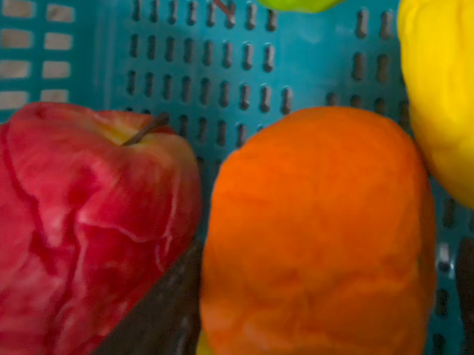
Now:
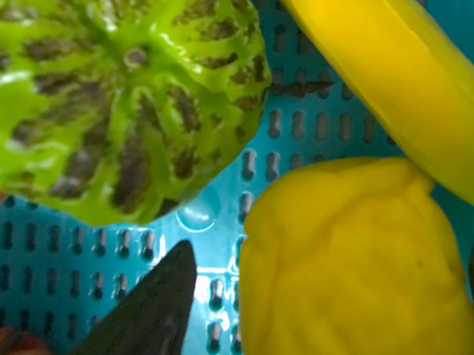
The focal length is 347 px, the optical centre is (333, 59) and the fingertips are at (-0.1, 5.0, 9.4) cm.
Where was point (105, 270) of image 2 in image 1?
[229, 79]
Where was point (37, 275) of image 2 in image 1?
[174, 83]
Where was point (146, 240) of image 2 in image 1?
[267, 55]
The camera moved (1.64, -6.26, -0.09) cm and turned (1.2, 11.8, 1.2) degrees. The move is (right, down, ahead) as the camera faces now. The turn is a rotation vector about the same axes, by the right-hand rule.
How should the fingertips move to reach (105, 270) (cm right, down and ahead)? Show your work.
In image 1: (229, 79)
Lens distortion: small
With the camera's turn undone = (229, 79) rotated by (-1.2, -11.8, -1.2) degrees = (145, 92)
Disparity in y = 92 - 270 = -178 px
Pixels from centre = 92 - 59 = 33 px
Depth = (focal length * move down - pixels from centre * move ahead) / disparity = (347 * (-6.26) - 33 * (-0.09)) / (-178) = (-2172.22 - (-2.97)) / (-178) = -2169.25 / (-178) = 12.2 cm
Right of the camera ~ -8.0 cm
Down from the camera ~ 7.0 cm
Offset = (right, down, depth) - fingertips = (-8.0, 7.0, 12.2) - (-0.1, 5.0, 9.4) = (-7.9, 2.0, 2.8) cm
Is that point where the fingertips would close? no
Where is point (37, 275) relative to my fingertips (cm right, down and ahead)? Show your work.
In image 1: (174, 83)
Lens distortion: small
With the camera's turn undone = (174, 83) rotated by (-1.2, -11.8, -1.2) degrees = (77, 99)
Disparity in y = 99 - 275 = -176 px
Pixels from centre = 99 - 59 = 40 px
Depth = (focal length * move down - pixels from centre * move ahead) / disparity = (347 * (-6.26) - 40 * (-0.09)) / (-176) = (-2172.22 - (-3.6)) / (-176) = -2168.62 / (-176) = 12.3 cm
Right of the camera ~ -10.5 cm
Down from the camera ~ 7.2 cm
Offset = (right, down, depth) - fingertips = (-10.5, 7.2, 12.3) - (-0.1, 5.0, 9.4) = (-10.4, 2.2, 2.9) cm
Is that point where the fingertips would close? no
